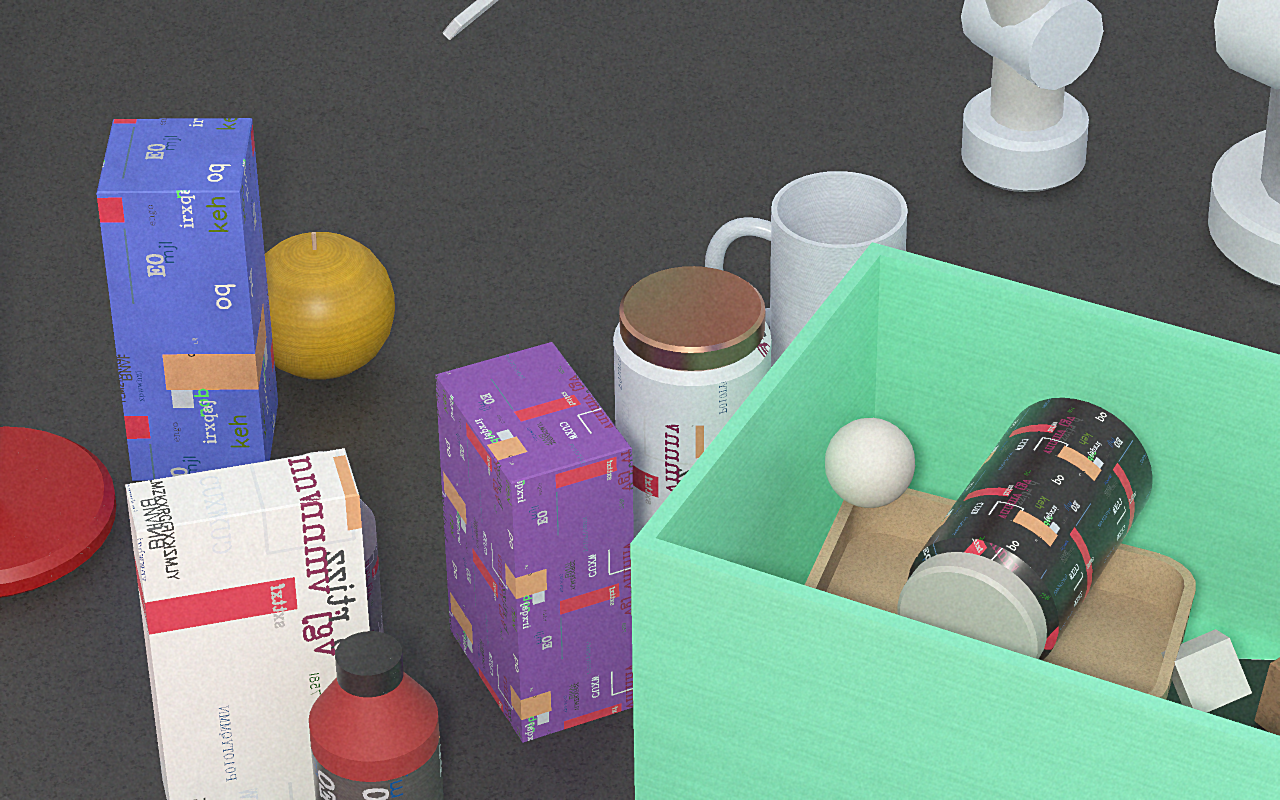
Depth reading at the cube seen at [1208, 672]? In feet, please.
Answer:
5.4
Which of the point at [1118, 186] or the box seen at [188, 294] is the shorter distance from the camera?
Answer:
box seen at [188, 294]
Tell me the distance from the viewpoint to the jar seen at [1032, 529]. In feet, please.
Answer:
5.3
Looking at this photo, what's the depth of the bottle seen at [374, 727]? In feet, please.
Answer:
5.3
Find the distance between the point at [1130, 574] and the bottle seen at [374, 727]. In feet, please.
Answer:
1.2
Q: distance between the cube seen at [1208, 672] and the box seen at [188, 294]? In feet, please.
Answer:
1.8
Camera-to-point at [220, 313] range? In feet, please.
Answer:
6.1
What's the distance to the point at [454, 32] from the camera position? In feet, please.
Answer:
5.9
